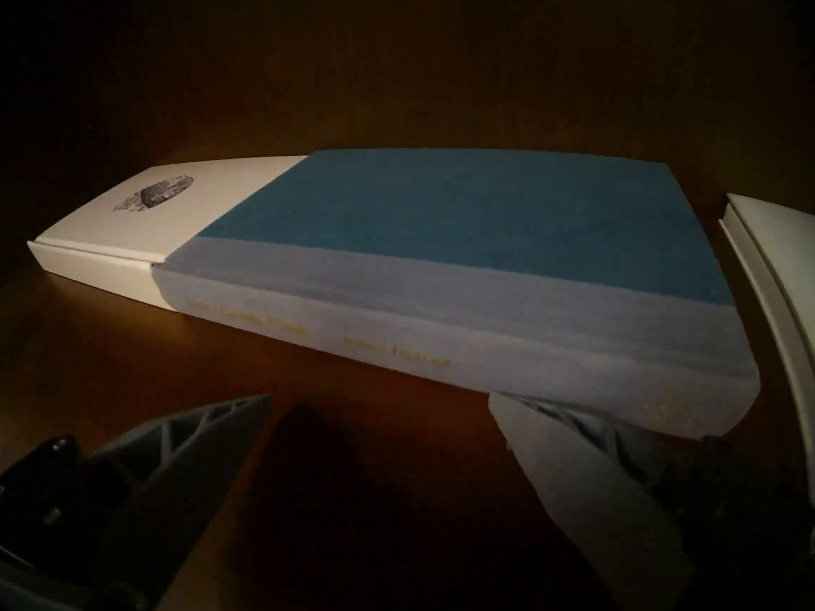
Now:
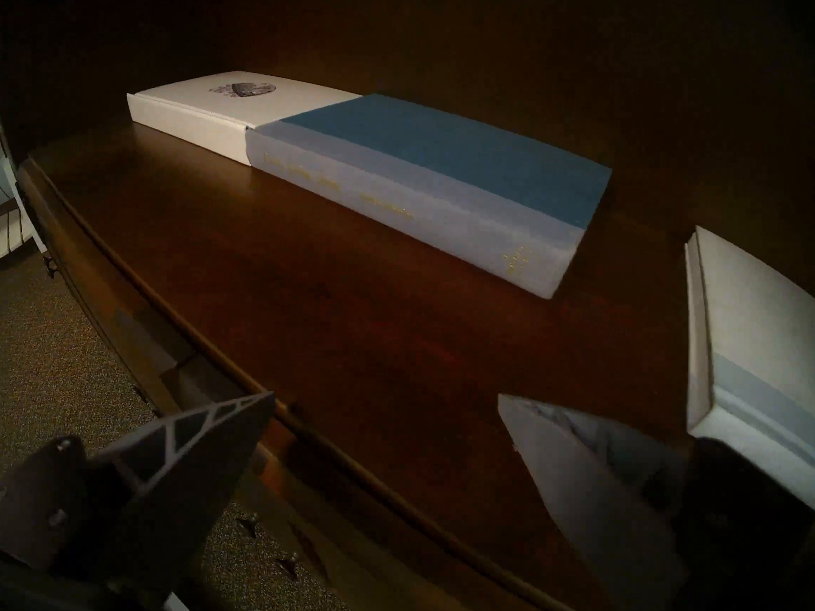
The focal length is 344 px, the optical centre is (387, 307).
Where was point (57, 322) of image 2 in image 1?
hidden
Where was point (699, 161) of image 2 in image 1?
[703, 110]
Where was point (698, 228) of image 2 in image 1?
[732, 197]
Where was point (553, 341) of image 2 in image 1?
hidden
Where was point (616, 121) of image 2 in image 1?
[583, 90]
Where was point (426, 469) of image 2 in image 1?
out of view
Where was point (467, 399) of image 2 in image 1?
out of view
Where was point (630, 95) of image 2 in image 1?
[591, 50]
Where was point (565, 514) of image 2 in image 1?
on the gripper
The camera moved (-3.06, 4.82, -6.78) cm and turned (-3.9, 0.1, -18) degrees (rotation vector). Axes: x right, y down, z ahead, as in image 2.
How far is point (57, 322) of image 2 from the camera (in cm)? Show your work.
Match in image 1: hidden, so can't triangulate
Depth by eye ≈ 105.7 cm
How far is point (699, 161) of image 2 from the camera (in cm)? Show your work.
Match in image 1: (703, 110)
Lens distortion: too large to triangulate
Depth by eye ≈ 20.7 cm
